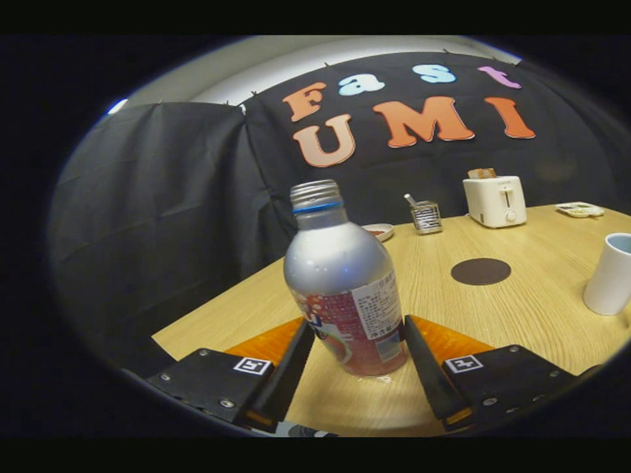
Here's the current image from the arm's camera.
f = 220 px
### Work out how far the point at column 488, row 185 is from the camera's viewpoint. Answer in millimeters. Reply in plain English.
In camera coordinates, the point at column 488, row 185 has a depth of 406 millimeters.

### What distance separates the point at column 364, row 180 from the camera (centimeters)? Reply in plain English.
In camera coordinates, the point at column 364, row 180 has a depth of 98.3 centimeters.

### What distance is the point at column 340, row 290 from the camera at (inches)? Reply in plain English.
Relative to the camera, the point at column 340, row 290 sits at a depth of 4.6 inches.

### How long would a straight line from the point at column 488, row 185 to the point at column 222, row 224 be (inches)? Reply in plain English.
A straight line from the point at column 488, row 185 to the point at column 222, row 224 would be 45.2 inches long.

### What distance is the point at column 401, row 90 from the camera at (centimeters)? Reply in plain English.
The point at column 401, row 90 sits 69.9 centimeters from the camera.

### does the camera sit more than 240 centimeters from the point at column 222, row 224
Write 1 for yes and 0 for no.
0

